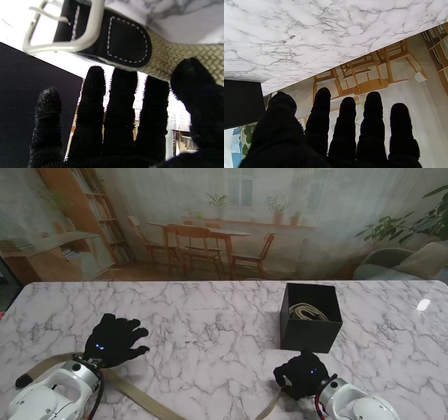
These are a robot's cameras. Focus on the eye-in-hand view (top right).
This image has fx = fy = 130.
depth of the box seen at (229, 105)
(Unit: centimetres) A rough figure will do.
40
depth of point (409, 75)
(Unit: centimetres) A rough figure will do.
60
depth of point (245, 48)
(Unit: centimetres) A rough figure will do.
27
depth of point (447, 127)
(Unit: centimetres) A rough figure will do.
51
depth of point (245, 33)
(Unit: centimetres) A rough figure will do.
23
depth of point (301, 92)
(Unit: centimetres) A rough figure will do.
77
